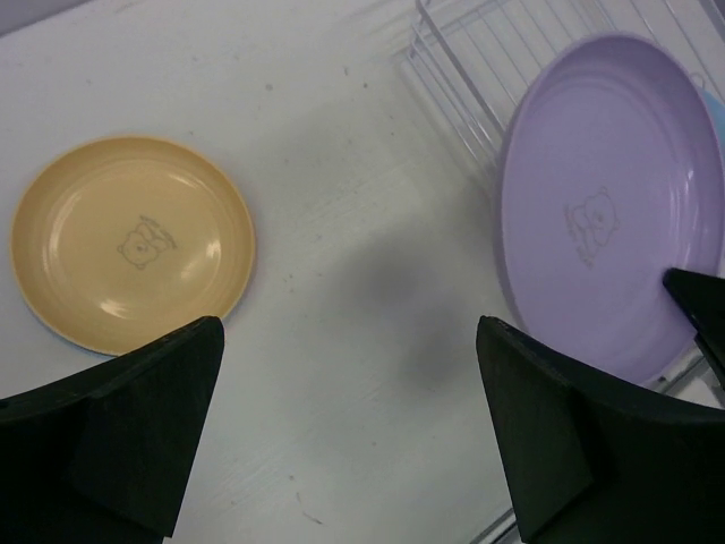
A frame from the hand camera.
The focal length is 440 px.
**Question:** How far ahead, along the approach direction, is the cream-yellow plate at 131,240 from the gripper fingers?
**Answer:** 21.5 centimetres.

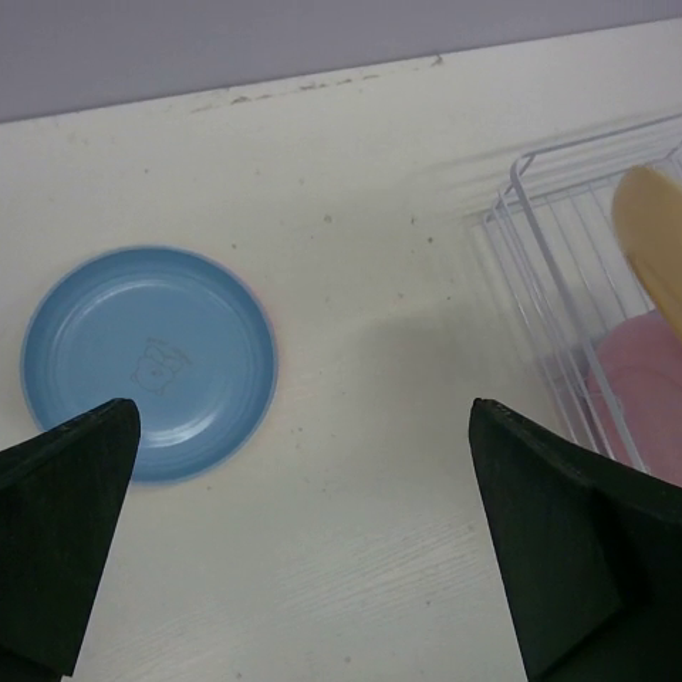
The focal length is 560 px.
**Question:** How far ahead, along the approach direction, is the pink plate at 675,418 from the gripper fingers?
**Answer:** 14.2 centimetres.

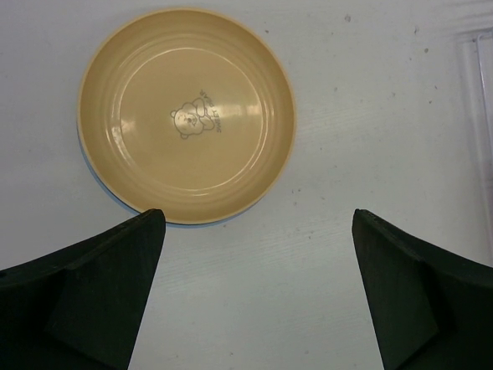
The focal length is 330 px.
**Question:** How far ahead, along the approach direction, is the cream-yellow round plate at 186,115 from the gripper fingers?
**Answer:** 17.8 centimetres.

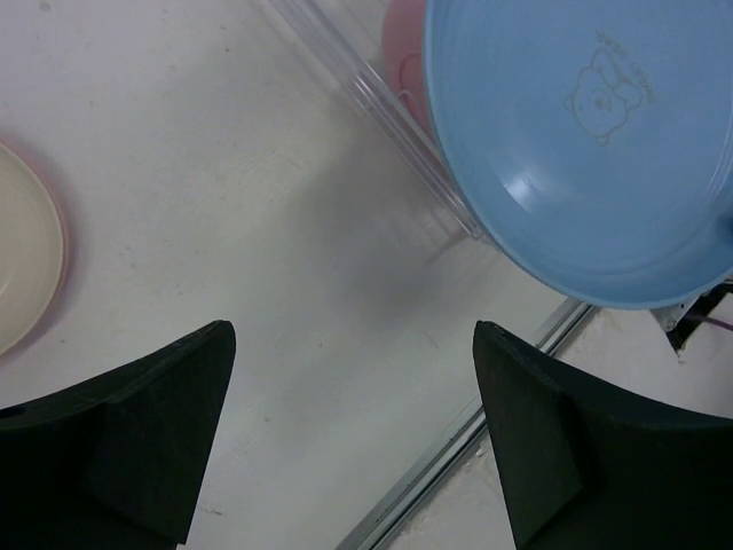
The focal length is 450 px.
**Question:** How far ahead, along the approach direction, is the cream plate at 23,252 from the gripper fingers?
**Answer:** 16.4 centimetres.

